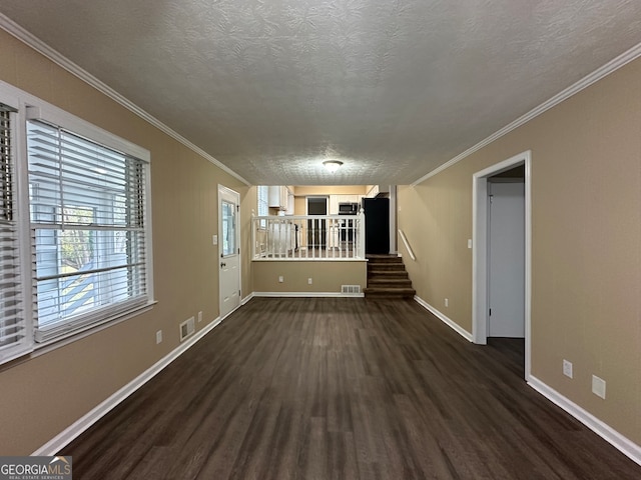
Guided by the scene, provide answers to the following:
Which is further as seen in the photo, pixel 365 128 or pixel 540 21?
pixel 365 128

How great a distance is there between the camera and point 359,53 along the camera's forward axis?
1.72 meters

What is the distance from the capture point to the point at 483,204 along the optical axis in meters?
3.48

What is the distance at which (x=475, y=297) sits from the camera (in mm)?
3535

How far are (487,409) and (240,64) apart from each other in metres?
3.01

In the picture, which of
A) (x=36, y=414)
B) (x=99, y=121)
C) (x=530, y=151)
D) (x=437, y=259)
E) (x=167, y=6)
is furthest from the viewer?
(x=437, y=259)

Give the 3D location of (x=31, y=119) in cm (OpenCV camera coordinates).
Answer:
(-161, -67, 161)

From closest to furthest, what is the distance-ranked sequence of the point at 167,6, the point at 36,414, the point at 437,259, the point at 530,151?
1. the point at 167,6
2. the point at 36,414
3. the point at 530,151
4. the point at 437,259

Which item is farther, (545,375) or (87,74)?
(545,375)

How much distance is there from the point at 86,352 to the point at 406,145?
358cm

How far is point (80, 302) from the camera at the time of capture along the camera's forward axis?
6.41 ft

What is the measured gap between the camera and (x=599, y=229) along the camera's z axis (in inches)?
76.4

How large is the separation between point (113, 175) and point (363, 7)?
2.11 m

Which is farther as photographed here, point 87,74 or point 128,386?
point 128,386

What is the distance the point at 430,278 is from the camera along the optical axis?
5.12m

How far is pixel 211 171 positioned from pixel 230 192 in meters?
0.83

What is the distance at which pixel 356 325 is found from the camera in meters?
4.28

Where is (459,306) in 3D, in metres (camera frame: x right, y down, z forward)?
(1.92, 0.92, 3.99)

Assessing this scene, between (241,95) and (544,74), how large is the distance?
2.14 m

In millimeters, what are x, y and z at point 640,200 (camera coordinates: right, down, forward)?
(1876, -232, 1689)

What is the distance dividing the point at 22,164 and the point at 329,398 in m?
2.52

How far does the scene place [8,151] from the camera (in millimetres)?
1513

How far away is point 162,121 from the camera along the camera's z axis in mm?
2742
